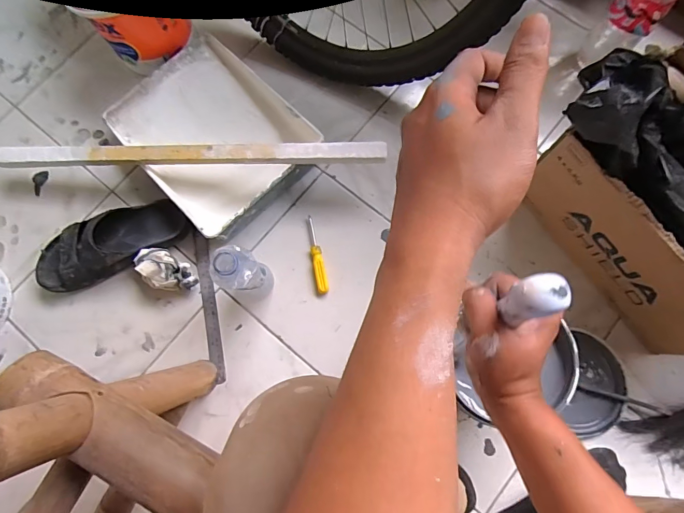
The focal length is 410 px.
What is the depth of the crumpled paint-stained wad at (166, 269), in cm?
74.6
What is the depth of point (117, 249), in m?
0.714
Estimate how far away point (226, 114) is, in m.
0.752
